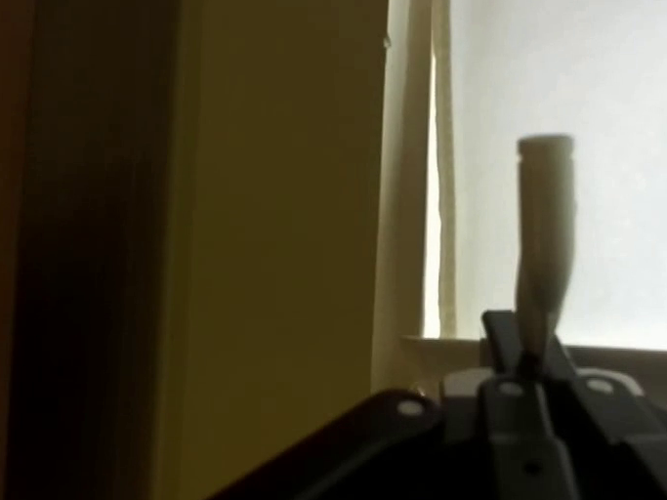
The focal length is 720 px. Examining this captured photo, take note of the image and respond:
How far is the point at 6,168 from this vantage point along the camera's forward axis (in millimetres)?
398

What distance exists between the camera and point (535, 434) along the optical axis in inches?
4.17

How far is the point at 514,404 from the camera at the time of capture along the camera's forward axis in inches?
4.76

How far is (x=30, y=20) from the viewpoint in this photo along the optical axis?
407 mm

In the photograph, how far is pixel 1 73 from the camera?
0.398 meters

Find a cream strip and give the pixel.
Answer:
[546, 206]

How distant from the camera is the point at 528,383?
129 mm

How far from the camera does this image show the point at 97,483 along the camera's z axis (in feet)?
1.641
